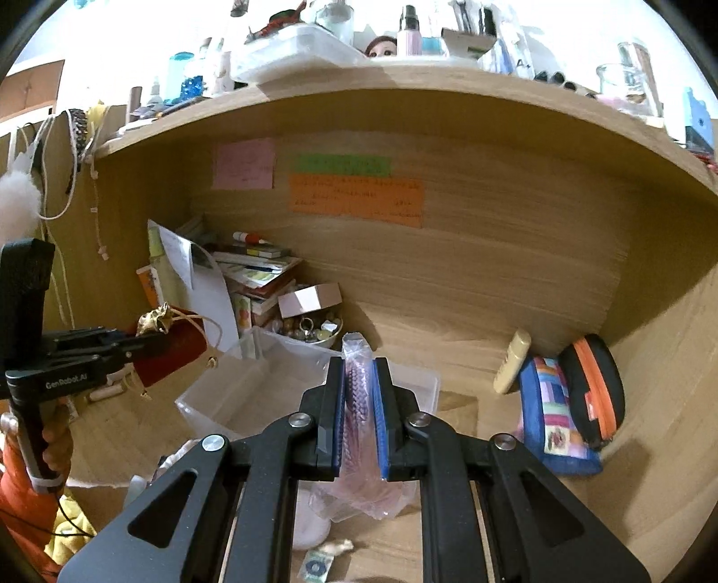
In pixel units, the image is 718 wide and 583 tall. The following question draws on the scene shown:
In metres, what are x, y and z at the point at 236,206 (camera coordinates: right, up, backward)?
(-0.211, 0.165, -0.446)

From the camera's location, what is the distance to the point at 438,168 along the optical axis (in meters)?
0.312

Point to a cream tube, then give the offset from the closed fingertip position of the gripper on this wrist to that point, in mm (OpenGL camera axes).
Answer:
[512, 359], offset (216, -47, -202)

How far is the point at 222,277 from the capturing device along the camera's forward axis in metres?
0.341

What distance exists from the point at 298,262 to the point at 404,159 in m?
0.228

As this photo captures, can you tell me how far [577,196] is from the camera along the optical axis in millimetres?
250

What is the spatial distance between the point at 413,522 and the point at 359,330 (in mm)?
312

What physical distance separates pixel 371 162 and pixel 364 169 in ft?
0.047

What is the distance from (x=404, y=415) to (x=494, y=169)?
32.3 centimetres

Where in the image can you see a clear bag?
(357, 395)

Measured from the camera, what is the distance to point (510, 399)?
352mm

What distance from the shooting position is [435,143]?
0.297 meters

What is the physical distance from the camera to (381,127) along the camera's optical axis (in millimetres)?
282

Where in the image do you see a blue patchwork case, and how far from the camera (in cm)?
(552, 413), 24.6 cm

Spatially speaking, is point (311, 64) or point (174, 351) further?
point (174, 351)

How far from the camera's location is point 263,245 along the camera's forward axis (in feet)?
1.431

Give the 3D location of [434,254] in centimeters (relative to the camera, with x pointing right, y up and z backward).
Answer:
(10.9, 6.1, -36.5)

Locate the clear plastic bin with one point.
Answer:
(251,386)

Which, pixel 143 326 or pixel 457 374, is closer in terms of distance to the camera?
pixel 143 326

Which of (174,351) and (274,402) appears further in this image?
(274,402)

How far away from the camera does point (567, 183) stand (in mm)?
250
